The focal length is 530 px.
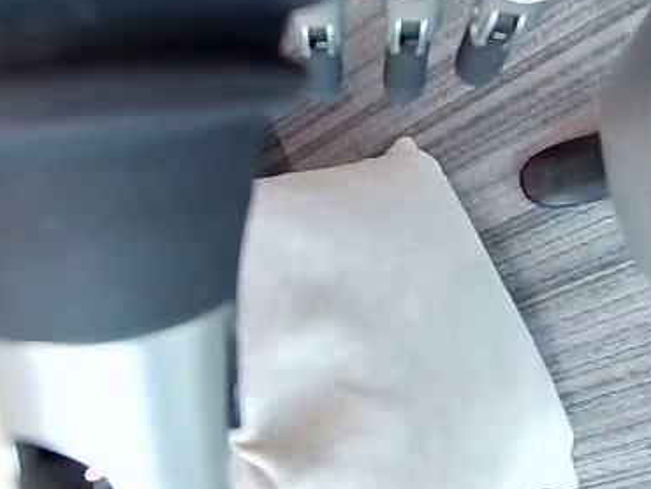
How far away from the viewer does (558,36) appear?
1.725 feet

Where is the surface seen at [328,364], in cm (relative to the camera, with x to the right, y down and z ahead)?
(0.1, 7.0, 31.4)

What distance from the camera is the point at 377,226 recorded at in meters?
0.38

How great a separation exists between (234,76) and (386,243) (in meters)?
0.32

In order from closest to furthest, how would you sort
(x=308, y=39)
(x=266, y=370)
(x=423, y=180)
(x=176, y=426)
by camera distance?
1. (x=176, y=426)
2. (x=308, y=39)
3. (x=266, y=370)
4. (x=423, y=180)

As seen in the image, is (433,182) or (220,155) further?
(433,182)

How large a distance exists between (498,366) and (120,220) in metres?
0.41

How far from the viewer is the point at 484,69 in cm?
16.8

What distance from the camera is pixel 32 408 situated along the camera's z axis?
7.8 centimetres

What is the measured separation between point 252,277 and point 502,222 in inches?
13.40

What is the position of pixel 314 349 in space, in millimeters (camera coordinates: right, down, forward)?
(-7, 61, 313)

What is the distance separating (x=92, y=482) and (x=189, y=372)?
0.086 feet

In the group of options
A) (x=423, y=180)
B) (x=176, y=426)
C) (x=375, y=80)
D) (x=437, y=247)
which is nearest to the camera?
(x=176, y=426)

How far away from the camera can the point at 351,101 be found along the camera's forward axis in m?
0.62

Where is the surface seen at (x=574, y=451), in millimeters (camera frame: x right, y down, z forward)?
(252, 209, 550)

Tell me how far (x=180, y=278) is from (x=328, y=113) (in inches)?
23.25

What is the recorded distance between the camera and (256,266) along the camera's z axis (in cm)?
31.4

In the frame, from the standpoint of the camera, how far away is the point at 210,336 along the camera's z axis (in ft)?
0.26

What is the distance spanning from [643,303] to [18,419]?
21.95 inches

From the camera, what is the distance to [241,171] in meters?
0.07

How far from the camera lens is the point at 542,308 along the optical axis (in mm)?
551

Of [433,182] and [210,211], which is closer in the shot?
[210,211]

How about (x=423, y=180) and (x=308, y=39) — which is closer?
(x=308, y=39)
